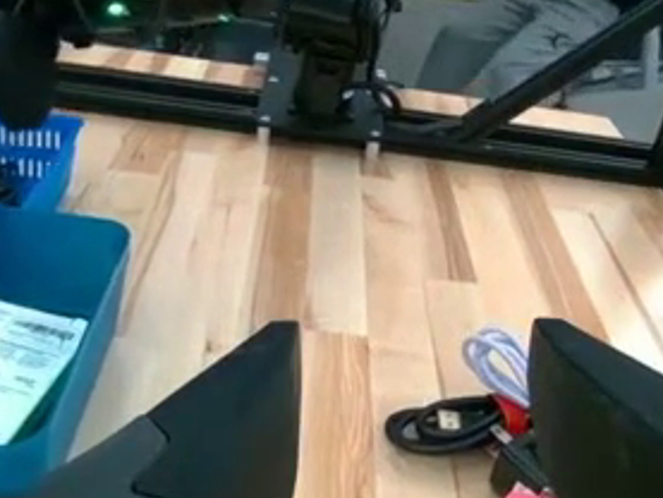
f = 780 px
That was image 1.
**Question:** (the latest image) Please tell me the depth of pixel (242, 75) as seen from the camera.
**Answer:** roughly 88.2 cm

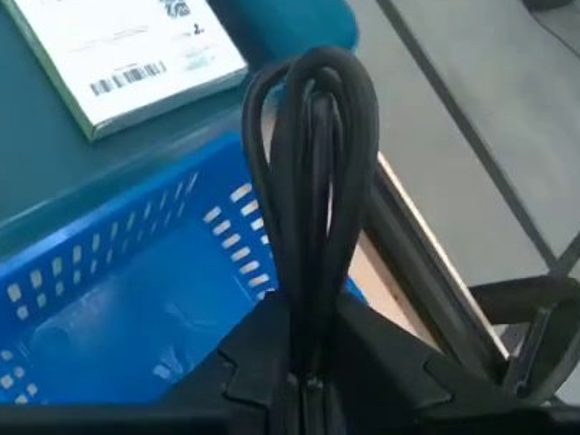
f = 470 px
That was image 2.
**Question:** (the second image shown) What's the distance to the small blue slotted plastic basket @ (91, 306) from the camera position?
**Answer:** roughly 17.8 cm

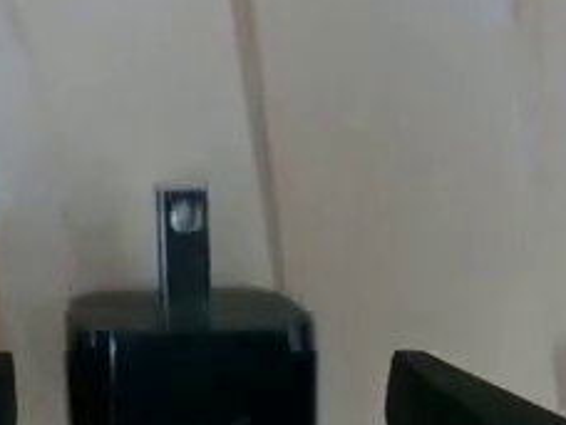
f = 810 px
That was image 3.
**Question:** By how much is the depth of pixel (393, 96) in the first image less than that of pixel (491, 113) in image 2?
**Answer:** 103.9 cm

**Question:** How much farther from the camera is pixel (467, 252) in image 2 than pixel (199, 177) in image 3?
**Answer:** 144.4 cm

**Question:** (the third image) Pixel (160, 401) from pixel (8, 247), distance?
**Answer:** roughly 4.2 cm

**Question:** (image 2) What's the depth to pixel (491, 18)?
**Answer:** roughly 207.6 cm

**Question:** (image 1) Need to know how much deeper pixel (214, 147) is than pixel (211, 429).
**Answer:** roughly 66.6 cm

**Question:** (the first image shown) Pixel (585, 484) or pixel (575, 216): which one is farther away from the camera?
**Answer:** pixel (575, 216)

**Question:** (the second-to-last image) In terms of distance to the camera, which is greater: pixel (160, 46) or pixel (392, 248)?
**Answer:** pixel (392, 248)

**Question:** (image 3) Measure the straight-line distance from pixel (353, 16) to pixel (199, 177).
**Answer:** roughly 3.5 cm

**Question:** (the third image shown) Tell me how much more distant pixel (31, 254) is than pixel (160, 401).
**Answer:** roughly 2.7 cm

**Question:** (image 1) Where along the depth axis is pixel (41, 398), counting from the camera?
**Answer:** roughly 41.6 cm

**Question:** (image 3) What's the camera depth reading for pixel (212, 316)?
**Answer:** roughly 10.2 cm

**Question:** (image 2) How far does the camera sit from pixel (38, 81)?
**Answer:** roughly 19.1 cm

